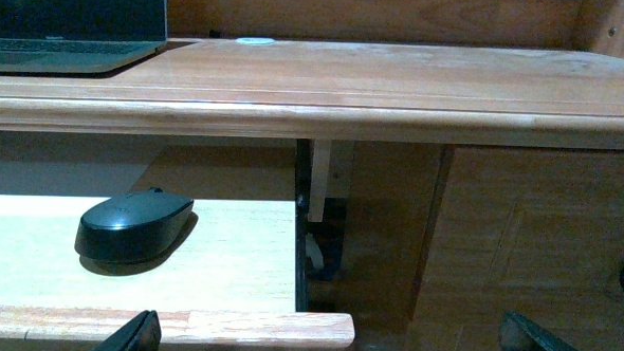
<question>What is the depth gap between the gripper fingertips and the black mouse, along the approach direction only?</question>
<answer>15.1 centimetres</answer>
<question>How big is the sideways gap from the hand to the black mouse, and which way?</question>
<answer>Left: 10.3 centimetres</answer>
